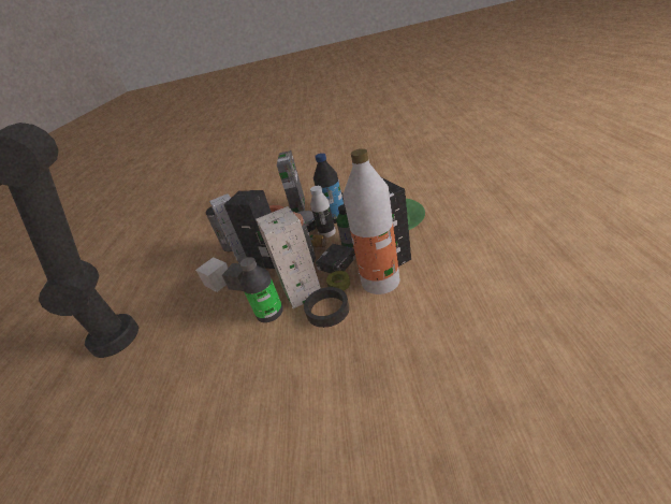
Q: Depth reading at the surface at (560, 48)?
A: 212.1 centimeters
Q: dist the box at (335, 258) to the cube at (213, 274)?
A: 30.6 centimeters
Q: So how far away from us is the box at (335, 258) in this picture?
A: 86.8 centimeters
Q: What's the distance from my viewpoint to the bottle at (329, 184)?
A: 97.7 centimeters
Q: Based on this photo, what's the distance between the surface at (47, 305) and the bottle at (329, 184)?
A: 67.8 centimeters
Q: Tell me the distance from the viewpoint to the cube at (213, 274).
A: 88.0 centimeters
